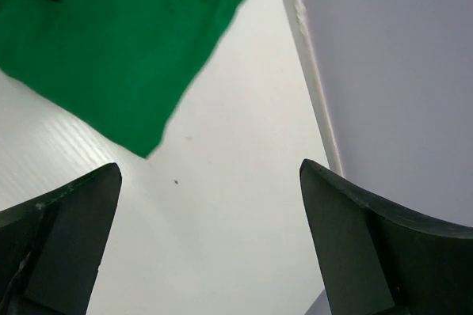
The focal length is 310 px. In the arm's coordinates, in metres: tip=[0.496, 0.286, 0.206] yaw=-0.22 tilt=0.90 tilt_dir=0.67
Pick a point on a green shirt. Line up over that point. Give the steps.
Green shirt: at (109, 39)
Where the gripper would land: (101, 119)
Error right in the picture ≈ 0.008 m
Error up in the picture ≈ 0.066 m
Picture right, in the arm's axes = (cos(yaw), sin(yaw)) = (cos(-0.22), sin(-0.22)) = (0.976, -0.218)
Picture up, in the arm's axes = (-sin(yaw), cos(yaw)) = (0.218, 0.976)
Move = error right * picture right + error up * picture up = 0.008 * (0.976, -0.218) + 0.066 * (0.218, 0.976) = (0.022, 0.063) m
Goal = tip + move = (0.496, 0.286) + (0.022, 0.063) = (0.518, 0.349) m
Distance to move = sqrt(0.022^2 + 0.063^2) = 0.067 m
Already lined up (within 0.02 m)? 0.067 >= 0.02, so no
